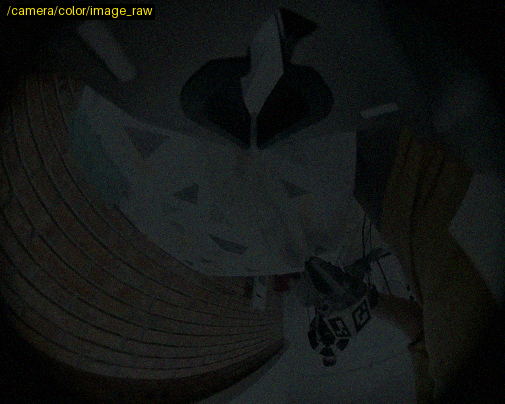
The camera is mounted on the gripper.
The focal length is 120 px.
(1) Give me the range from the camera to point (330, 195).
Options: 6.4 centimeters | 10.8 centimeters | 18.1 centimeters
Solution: 18.1 centimeters
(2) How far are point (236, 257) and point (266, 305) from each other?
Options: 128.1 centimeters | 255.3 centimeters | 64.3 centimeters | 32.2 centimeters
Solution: 128.1 centimeters
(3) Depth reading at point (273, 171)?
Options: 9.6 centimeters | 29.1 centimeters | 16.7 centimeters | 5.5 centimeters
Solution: 16.7 centimeters
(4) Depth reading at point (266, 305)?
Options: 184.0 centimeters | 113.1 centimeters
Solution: 113.1 centimeters
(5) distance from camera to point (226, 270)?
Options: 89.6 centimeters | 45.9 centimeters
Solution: 45.9 centimeters
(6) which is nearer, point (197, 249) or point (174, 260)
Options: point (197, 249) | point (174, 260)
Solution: point (197, 249)
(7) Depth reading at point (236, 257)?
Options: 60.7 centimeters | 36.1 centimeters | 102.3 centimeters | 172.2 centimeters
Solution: 36.1 centimeters
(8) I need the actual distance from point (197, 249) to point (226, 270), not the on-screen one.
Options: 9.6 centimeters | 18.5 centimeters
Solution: 18.5 centimeters
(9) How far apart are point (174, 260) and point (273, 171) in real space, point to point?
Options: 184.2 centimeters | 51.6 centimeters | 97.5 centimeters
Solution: 51.6 centimeters
